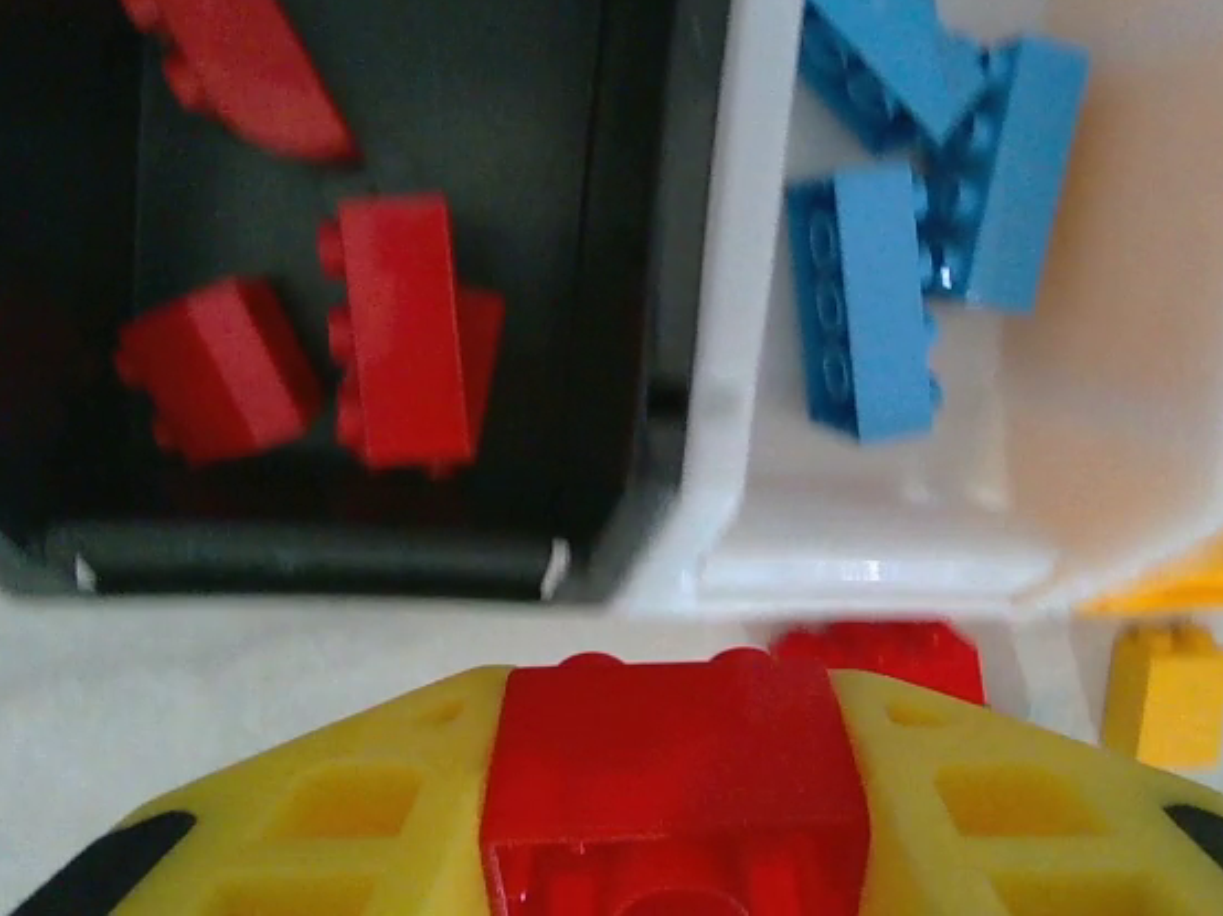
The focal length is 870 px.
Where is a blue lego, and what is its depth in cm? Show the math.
Pixel: (866, 325)
Opposite edges: (851, 170), (878, 440)
Size in the image = √((878 − 851)² + (440 − 170)²) = 271 px
Actual size ≈ 6.3 cm
Distance from the camera = focal length × actual size ÷ size in the image = 870 × 6.3 ÷ 271 = 20.2 cm
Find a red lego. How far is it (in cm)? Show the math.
Pixel: (237, 65)
Opposite edges: (171, 84), (285, 21)
Size in the image = √((285 − 171)² + (84 − 21)²) = 130 px
Actual size ≈ 2.5 cm
Distance from the camera = focal length × actual size ÷ size in the image = 870 × 2.5 ÷ 130 = 16.7 cm
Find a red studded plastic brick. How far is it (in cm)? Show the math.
Pixel: (224, 369)
Opposite edges: (181, 301), (253, 453)
Size in the image = √((253 − 181)² + (453 − 301)²) = 168 px
Actual size ≈ 3.2 cm
Distance from the camera = focal length × actual size ÷ size in the image = 870 × 3.2 ÷ 168 = 16.6 cm
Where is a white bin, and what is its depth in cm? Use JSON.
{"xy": [1091, 451], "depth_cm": 20.6}
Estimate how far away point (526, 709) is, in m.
0.08
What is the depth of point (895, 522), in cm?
21.6
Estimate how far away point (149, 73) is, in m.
0.19
